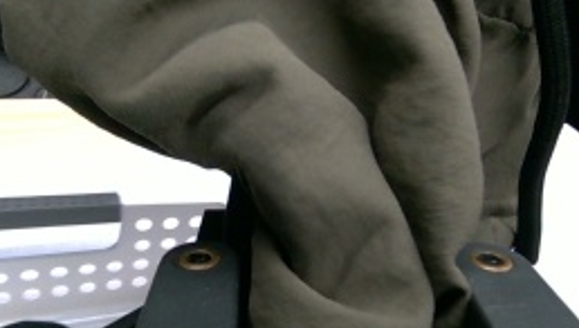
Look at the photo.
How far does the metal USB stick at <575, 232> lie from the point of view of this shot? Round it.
not in frame

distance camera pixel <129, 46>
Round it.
approx. 0.07 m

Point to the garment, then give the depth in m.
<315, 189>, 0.07 m

